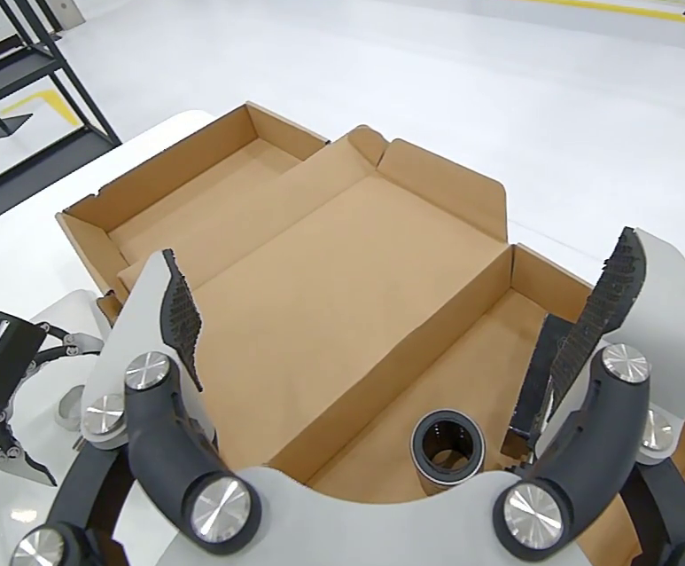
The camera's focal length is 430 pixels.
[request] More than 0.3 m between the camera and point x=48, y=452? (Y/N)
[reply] Y
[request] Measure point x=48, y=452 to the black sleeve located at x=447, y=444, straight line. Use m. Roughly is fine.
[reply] 0.38 m
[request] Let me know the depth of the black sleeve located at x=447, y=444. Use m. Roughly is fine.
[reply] 0.33 m
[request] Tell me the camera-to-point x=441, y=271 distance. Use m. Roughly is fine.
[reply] 0.39 m
